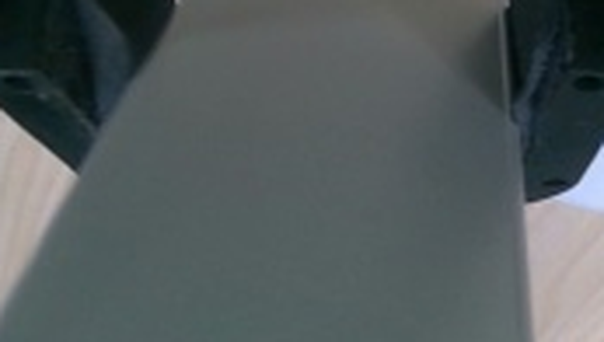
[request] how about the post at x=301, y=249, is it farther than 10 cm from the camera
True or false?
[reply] False.
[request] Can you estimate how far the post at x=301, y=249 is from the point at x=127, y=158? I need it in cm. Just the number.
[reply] 1.8
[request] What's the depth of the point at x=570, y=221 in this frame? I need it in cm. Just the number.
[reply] 25.3
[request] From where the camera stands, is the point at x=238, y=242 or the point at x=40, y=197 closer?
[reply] point at x=238, y=242
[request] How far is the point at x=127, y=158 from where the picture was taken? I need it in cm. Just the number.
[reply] 7.0
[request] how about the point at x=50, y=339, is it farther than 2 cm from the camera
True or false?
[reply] True.
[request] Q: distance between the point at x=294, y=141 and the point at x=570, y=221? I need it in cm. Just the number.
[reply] 20.4
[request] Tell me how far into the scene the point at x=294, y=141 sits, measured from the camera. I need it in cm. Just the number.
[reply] 7.3
